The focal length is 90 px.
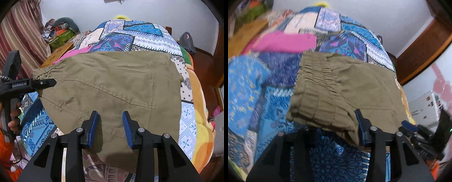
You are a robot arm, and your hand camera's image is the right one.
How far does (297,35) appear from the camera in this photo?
0.285 meters

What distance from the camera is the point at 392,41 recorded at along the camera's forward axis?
153.1 centimetres

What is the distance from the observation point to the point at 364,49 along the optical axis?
1.142 feet

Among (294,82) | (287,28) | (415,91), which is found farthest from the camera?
(415,91)

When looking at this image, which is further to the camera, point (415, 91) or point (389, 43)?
point (389, 43)

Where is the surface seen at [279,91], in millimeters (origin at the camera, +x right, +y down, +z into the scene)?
(-117, 2, 141)

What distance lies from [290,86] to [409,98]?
1.502 meters

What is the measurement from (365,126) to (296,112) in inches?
2.84

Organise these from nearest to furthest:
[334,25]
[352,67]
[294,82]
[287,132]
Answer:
[287,132], [294,82], [352,67], [334,25]

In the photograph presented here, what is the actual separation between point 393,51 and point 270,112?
250.0cm

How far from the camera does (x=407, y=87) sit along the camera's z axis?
3.700 ft

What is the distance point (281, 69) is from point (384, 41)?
81.13 inches

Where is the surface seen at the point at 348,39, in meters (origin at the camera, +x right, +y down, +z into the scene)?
(0.037, -0.211, 0.314)

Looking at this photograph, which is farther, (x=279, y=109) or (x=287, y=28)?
(x=287, y=28)

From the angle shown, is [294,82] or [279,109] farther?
[294,82]

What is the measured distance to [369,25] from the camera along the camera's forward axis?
122.2cm

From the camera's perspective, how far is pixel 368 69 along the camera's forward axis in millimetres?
231

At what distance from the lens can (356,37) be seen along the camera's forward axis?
33.9cm

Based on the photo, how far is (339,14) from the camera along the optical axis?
0.515 m

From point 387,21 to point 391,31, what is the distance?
0.274 meters

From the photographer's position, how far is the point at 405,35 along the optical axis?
128.3 centimetres

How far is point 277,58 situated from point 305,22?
35.2 cm

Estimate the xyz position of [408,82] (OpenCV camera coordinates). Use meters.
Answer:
(1.117, -0.138, 1.106)
